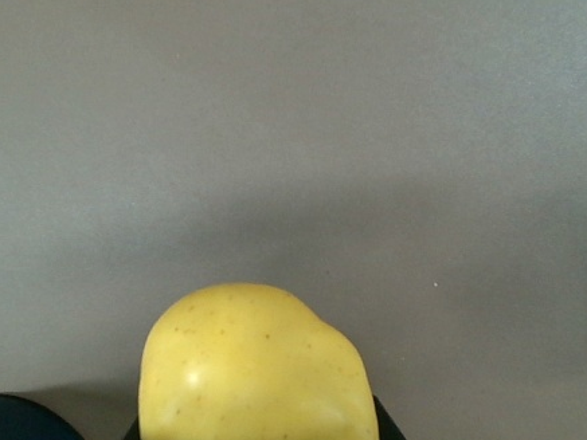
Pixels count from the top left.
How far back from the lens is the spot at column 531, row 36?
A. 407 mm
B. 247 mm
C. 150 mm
B
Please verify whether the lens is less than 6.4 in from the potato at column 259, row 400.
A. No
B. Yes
B
